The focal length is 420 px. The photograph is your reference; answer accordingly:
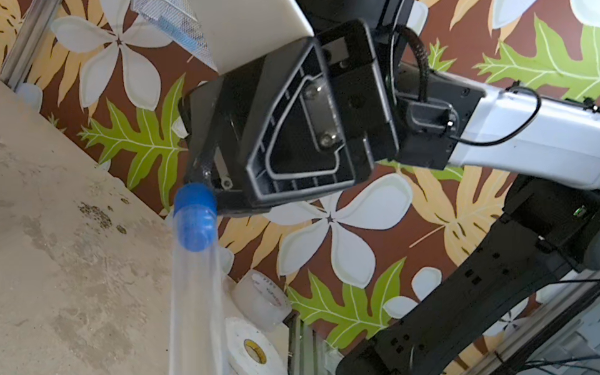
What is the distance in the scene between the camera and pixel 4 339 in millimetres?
313

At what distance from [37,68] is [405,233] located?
0.771 m

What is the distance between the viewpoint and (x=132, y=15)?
0.756 metres

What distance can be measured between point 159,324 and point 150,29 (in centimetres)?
52.2

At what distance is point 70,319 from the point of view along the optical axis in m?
0.391

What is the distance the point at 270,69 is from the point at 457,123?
0.178m

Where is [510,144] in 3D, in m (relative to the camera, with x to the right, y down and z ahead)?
(0.153, -0.029, 0.373)

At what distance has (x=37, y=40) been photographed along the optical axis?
75.1 cm

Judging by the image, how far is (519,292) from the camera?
0.475 meters

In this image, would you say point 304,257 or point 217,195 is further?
point 304,257

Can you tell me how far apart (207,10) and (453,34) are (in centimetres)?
62.7

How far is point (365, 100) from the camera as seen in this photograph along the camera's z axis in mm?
215

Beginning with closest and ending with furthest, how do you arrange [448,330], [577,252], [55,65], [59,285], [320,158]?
1. [320,158]
2. [59,285]
3. [577,252]
4. [448,330]
5. [55,65]

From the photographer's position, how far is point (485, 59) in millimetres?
760

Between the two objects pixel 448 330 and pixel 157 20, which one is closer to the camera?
pixel 448 330

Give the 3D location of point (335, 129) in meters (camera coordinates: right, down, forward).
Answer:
(0.014, -0.024, 0.203)

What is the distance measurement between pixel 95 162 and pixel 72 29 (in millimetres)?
256

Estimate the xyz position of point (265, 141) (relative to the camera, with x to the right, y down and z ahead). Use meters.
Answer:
(-0.014, -0.016, 0.161)

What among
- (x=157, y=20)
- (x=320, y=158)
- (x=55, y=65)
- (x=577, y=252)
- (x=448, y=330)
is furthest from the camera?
(x=55, y=65)

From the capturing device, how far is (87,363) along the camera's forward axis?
36.5 centimetres

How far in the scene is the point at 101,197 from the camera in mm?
640
